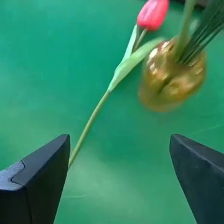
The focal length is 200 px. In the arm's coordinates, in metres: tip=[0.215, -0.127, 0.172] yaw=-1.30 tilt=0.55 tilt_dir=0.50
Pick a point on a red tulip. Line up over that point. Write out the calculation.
Red tulip: pixel (152, 13)
Going straight down, the gripper lands at: (131, 147)
Gap right in the image ≈ 0.032 m
Gap up in the image ≈ 0.180 m
Image right, in the arm's axes = (cos(yaw), sin(yaw)) = (cos(-1.30), sin(-1.30)) = (0.267, -0.964)
Image up, in the arm's axes = (-sin(yaw), cos(yaw)) = (0.964, 0.267)
Move = gap right · image right + gap up · image up = 0.032 · (0.267, -0.964) + 0.180 · (0.964, 0.267) = (0.182, 0.017) m
New position = tip + move = (0.215, -0.127) + (0.182, 0.017) = (0.397, -0.110) m
Distance to move = √(0.182² + 0.017²) = 0.183 m
Lined up already (within 0.02 m)? 0.183 ≥ 0.02, so no
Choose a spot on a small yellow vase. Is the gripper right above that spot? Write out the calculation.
Small yellow vase: pixel (170, 74)
Going straight down, the gripper lands at: (131, 147)
Gap right in the image ≈ 0.039 m
Gap up in the image ≈ 0.066 m
Image right, in the arm's axes = (cos(yaw), sin(yaw)) = (cos(-1.30), sin(-1.30)) = (0.267, -0.964)
Image up, in the arm's axes = (-sin(yaw), cos(yaw)) = (0.964, 0.267)
Move = gap right · image right + gap up · image up = 0.039 · (0.267, -0.964) + 0.066 · (0.964, 0.267) = (0.074, -0.020) m
New position = tip + move = (0.215, -0.127) + (0.074, -0.020) = (0.289, -0.147) m
Distance to move = √(0.074² + (-0.020)²) = 0.077 m
Lined up (within 0.02 m)? 0.077 ≥ 0.02, so no
